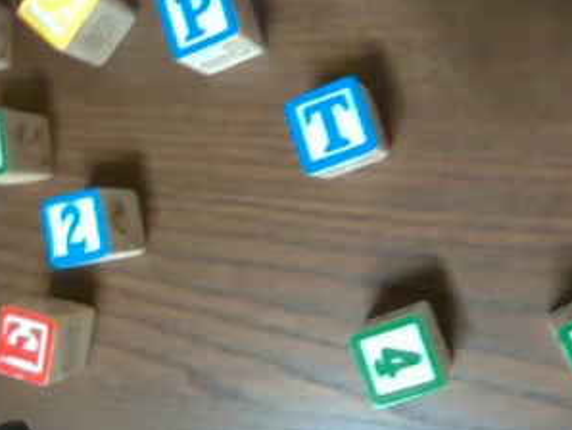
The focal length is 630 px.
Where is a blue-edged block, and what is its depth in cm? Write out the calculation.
Position in the image: (331, 116)
Edge pixels: (320, 88), (350, 169)
Size in the image = √((350 − 320)² + (169 − 88)²) = 86 px
True size ≈ 3.3 cm
Distance = focal length × true size ÷ size in the image = 630 × 3.3 ÷ 86 = 24.2 cm
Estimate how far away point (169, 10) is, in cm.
25.2
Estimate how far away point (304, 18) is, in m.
0.270
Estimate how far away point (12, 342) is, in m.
0.275
